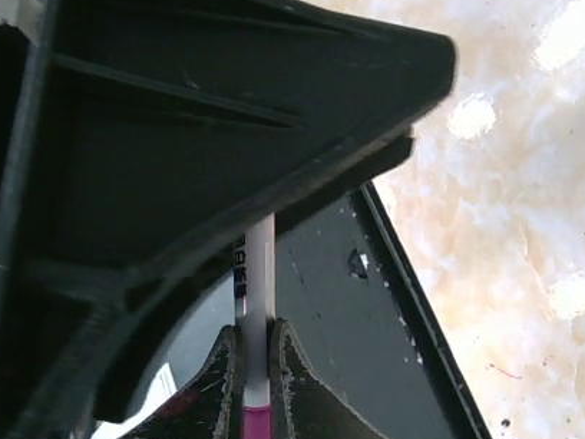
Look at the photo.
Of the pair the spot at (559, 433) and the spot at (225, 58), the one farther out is the spot at (559, 433).
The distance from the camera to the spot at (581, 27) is 24.1 cm.
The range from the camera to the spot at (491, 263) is 27.4 cm.
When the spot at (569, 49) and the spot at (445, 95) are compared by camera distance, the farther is the spot at (569, 49).
